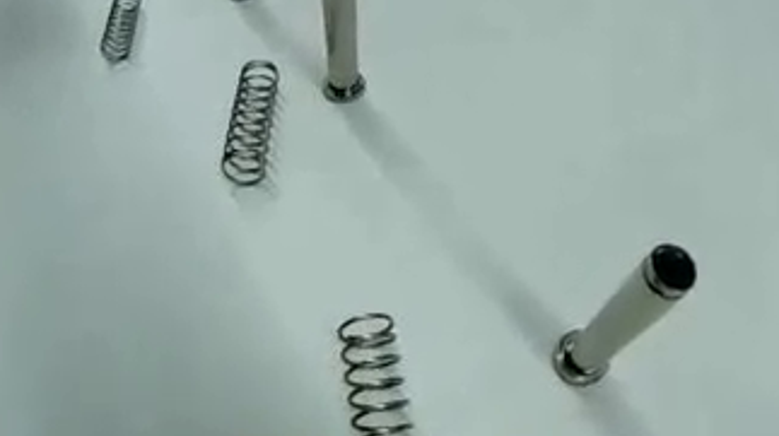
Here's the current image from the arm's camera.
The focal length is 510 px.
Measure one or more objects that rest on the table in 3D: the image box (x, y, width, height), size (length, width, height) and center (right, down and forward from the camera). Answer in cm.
- white cylindrical post: [552, 243, 145, 142], [1.4, 1.1, 5.8], [5.3, 2.6, 11.2] cm

